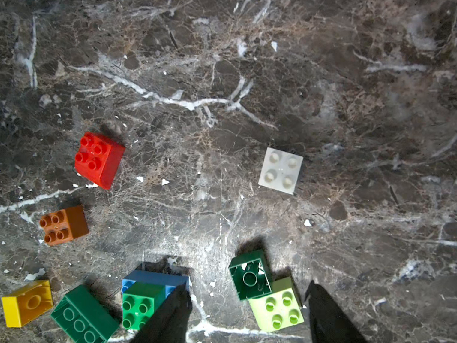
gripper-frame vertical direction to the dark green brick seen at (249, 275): Down
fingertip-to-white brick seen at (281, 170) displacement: Right: 2.9 centimetres, up: 1.5 centimetres and forward: 9.6 centimetres
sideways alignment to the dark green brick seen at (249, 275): Right: 0.2 centimetres
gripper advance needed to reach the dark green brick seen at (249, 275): 6.9 centimetres
